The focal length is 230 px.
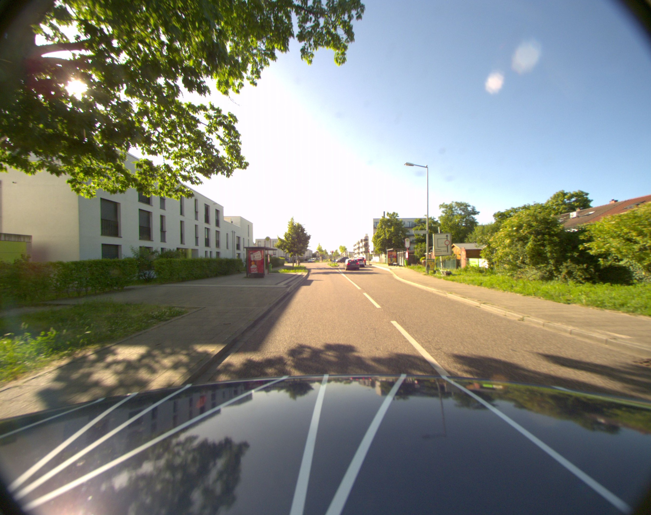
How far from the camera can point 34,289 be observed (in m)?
7.15

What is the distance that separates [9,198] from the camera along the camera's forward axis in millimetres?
12604

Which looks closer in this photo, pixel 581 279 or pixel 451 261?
pixel 581 279

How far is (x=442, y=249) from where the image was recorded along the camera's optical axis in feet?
53.8

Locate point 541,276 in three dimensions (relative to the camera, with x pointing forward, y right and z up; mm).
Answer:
(10230, 9589, -757)

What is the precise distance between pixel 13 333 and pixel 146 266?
9844 millimetres

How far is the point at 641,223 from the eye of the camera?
299 inches

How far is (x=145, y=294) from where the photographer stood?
961 cm

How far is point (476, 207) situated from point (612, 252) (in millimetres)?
47228

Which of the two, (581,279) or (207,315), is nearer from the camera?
(207,315)

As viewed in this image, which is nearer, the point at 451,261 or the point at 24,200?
the point at 24,200

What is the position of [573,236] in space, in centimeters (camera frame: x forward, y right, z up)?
(1020, 1101, 104)

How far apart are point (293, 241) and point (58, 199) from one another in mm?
20722

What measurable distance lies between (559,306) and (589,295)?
2158 millimetres

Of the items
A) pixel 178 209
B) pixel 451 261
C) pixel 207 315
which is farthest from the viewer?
pixel 178 209

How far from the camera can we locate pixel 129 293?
31.8ft

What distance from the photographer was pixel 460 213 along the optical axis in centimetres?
4772

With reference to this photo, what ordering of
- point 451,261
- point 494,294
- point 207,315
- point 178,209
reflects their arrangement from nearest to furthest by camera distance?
1. point 207,315
2. point 494,294
3. point 451,261
4. point 178,209

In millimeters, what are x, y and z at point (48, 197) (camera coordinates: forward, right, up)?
(12666, -15416, 3478)

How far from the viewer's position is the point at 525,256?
35.2 feet

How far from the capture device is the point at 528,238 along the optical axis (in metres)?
10.8

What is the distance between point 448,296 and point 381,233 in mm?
42454

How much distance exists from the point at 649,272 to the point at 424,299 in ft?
24.3
